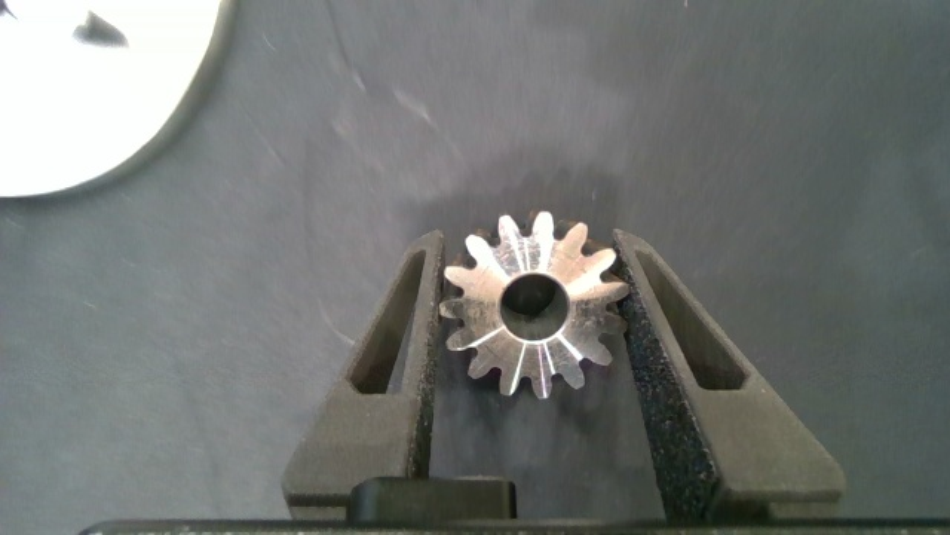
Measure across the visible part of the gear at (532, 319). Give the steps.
Actual size ≈ 3.8 cm
Endpoints: (527, 377), (542, 212)
Size in pixels = √((542 − 527)² + (377 − 212)²) = 166 px
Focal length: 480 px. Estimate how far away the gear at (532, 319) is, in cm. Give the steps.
Distance = focal length × actual size ÷ size in pixels = 480 × 3.8 ÷ 166 = 11.0 cm
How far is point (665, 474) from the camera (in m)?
0.083
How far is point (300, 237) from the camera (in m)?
0.138
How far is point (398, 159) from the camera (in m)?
0.132
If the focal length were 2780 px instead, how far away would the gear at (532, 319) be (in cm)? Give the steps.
Distance = focal length × actual size ÷ size in pixels = 2780 × 3.8 ÷ 166 = 63.6 cm
